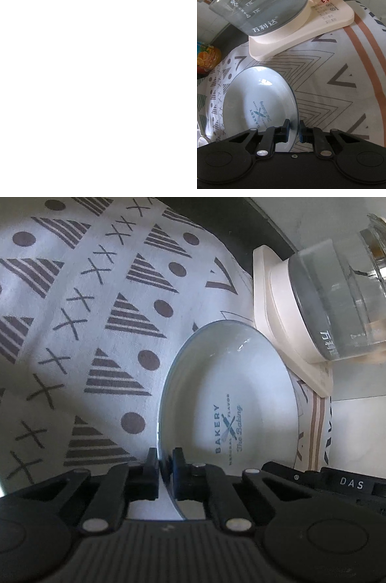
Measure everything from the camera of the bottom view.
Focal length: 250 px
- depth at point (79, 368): 14.2 centimeters
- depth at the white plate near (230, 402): 21.9 centimeters
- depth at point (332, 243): 21.2 centimeters
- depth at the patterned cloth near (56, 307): 13.4 centimeters
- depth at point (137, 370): 17.0 centimeters
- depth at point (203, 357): 19.5 centimeters
